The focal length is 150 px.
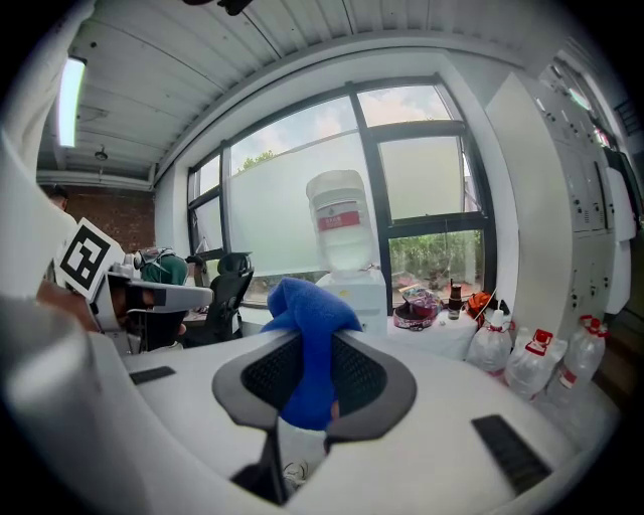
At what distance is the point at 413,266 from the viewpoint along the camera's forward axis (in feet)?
3.992

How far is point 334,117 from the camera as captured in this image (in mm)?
1173

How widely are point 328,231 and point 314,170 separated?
0.968m

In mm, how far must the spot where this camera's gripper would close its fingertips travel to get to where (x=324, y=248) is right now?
553

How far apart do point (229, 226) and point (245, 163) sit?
2.615 feet

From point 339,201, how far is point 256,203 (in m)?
1.290

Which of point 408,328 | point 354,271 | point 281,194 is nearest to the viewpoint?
point 354,271

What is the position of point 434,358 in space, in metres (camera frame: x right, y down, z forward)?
(0.055, 0.050, 0.056)

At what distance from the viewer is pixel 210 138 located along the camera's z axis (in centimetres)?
141.8

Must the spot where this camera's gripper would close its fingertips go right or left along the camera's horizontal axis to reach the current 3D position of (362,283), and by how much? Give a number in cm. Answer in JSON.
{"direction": "right", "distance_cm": 16.1}

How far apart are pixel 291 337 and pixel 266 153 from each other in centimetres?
190.8

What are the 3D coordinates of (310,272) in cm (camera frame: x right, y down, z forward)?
(-11.1, 15.4, 141.4)

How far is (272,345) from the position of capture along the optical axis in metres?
0.075

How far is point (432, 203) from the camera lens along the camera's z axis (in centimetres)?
102.9

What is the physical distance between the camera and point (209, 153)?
1702 millimetres

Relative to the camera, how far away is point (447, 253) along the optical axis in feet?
3.645

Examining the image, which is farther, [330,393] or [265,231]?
[265,231]

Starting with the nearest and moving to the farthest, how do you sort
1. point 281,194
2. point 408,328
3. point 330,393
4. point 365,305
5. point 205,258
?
point 330,393
point 365,305
point 408,328
point 281,194
point 205,258

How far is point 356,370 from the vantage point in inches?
2.79

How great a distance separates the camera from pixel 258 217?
1.543 metres

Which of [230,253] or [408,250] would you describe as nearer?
[230,253]

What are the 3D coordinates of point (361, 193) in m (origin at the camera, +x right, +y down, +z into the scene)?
(0.167, -0.263, 0.607)

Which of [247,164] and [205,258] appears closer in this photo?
[247,164]

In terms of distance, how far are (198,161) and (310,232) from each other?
90.00 inches

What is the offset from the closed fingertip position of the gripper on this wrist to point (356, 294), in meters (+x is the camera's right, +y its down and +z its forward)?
(0.138, 0.094, 0.457)

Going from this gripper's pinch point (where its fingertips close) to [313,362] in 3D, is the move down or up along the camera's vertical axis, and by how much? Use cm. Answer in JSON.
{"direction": "down", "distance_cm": 2.3}

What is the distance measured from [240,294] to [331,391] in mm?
1322
